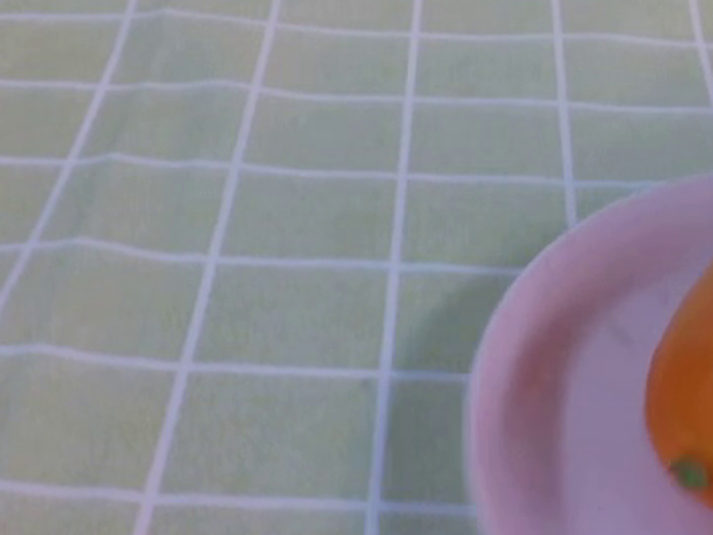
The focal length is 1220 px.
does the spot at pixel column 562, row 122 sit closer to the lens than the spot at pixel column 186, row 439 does Nope
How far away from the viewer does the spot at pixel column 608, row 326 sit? Approximately 29.3 centimetres
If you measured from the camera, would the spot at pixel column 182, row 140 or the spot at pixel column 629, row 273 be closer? The spot at pixel column 629, row 273
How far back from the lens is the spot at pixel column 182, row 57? Approximately 40.0 centimetres
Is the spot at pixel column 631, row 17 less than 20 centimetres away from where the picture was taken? Nope
